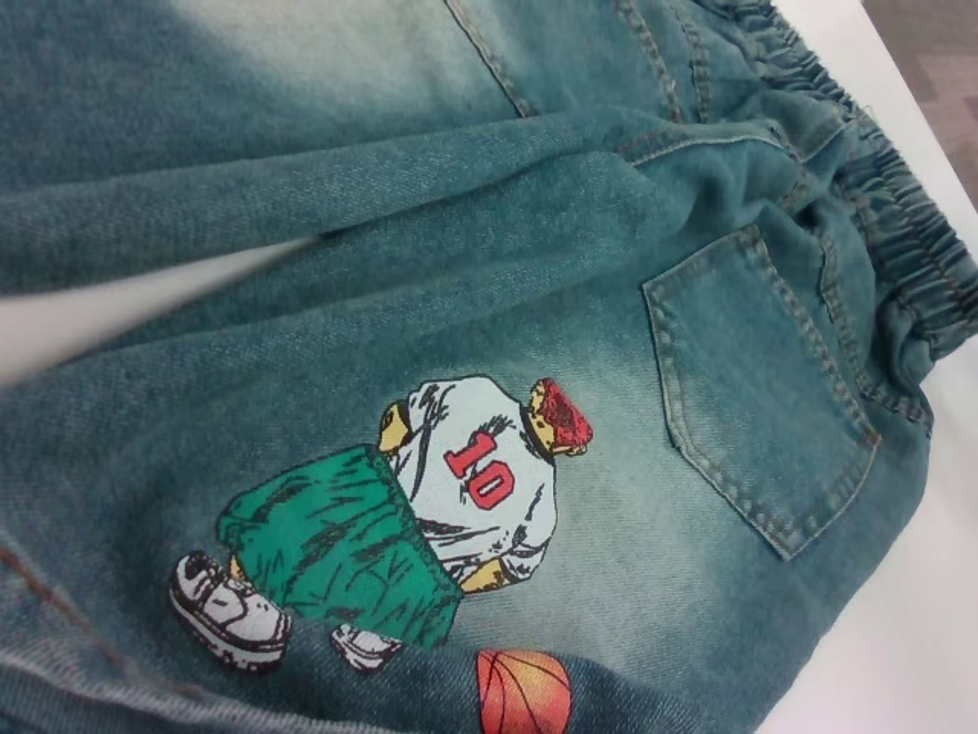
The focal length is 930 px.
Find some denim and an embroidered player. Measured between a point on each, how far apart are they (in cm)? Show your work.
Denim: at (627, 199), depth ~ 30.0 cm
Embroidered player: at (369, 539), depth ~ 22.0 cm
Offset across the image ~ 12.1 cm
Depth offset = 30.0 - 22.0 = 8.0 cm
Distance = sqrt(offset across the image**2 + depth offset**2) = sqrt(12.1**2 + 8.0**2) = 14.5 cm
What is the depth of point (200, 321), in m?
0.20
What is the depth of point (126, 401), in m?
0.18
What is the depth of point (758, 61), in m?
0.49
